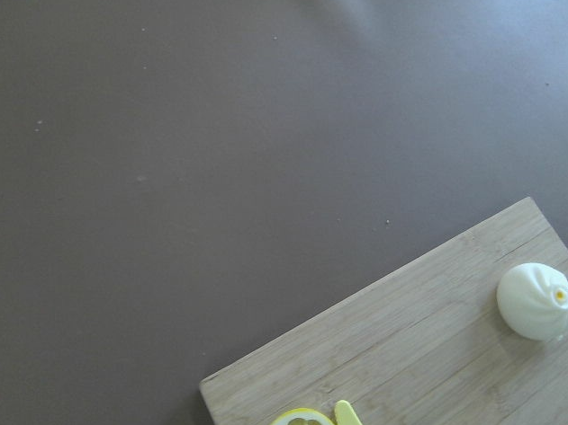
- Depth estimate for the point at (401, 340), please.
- 31.5cm
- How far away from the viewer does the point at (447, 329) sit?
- 32.6cm
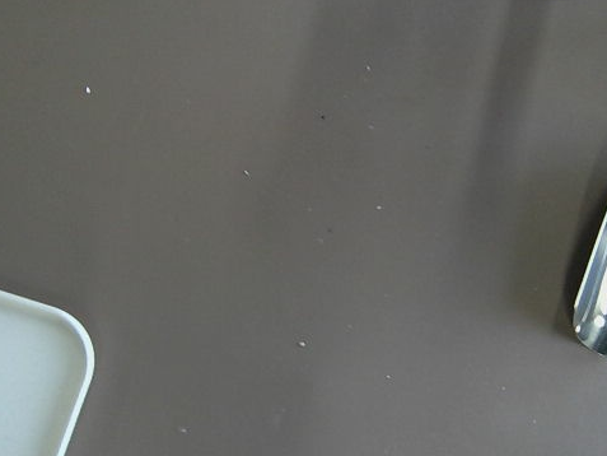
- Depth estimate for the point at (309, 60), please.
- 37.8cm
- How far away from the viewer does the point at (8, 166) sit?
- 37.5cm
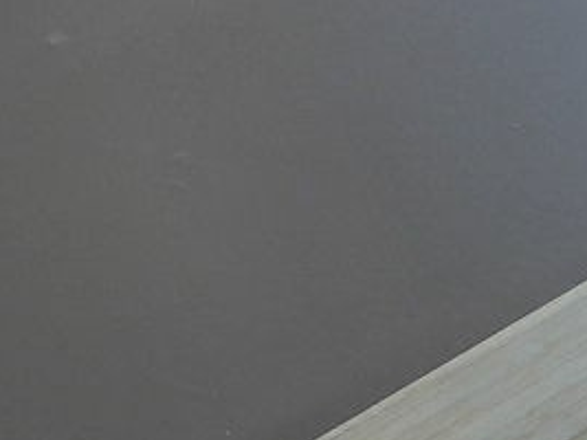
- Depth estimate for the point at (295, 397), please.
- 32.9cm
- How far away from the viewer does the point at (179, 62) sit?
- 35.8cm
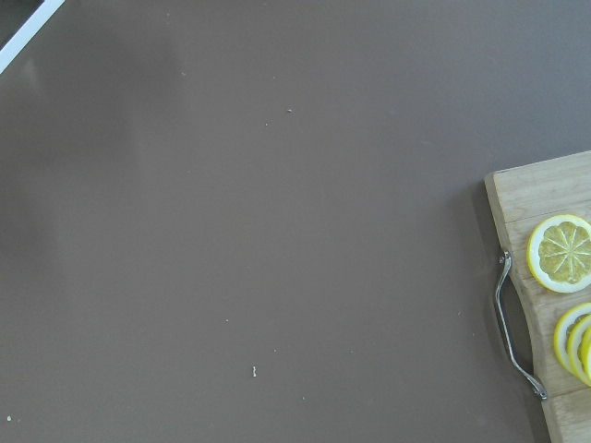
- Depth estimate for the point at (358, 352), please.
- 33.5cm
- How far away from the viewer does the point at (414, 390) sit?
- 33.4cm
